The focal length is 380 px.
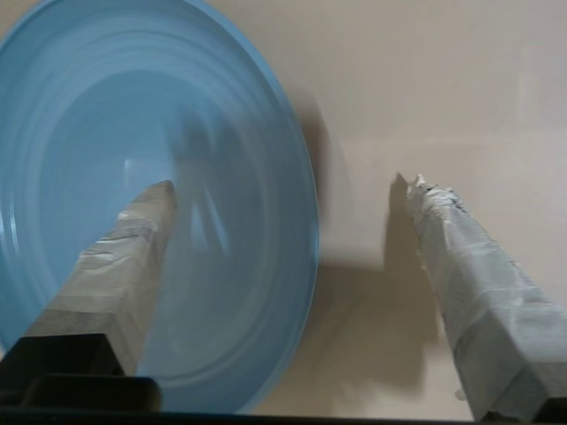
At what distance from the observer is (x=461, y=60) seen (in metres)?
0.125

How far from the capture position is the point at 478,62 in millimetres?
124

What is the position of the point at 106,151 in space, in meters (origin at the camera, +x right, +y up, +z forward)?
(-0.086, 0.029, 0.179)

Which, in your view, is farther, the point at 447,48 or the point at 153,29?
the point at 153,29

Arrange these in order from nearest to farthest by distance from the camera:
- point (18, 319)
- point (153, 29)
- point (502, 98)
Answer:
point (502, 98)
point (153, 29)
point (18, 319)

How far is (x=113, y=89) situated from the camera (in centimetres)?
17.0

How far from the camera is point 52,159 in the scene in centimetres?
18.9

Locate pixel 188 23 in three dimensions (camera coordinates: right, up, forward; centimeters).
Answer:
(-3.8, 7.5, 14.9)

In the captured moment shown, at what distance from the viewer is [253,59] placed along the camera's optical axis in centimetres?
14.3

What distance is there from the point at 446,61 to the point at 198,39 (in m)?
0.092

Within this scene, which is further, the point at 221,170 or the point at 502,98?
the point at 221,170

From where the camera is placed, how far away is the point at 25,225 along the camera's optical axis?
7.72 inches

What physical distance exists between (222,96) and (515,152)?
10.6cm

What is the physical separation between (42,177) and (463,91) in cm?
19.8

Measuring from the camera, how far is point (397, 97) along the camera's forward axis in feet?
0.440

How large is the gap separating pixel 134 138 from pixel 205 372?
0.361 feet

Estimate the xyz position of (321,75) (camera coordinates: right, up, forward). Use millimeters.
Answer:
(14, 51, 142)

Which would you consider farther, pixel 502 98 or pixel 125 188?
pixel 125 188

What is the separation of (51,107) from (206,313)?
12.6cm

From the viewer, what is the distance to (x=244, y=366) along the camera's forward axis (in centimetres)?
15.8

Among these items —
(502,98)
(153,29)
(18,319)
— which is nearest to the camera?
(502,98)

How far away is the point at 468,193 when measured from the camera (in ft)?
0.430

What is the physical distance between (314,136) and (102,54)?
10.4 centimetres
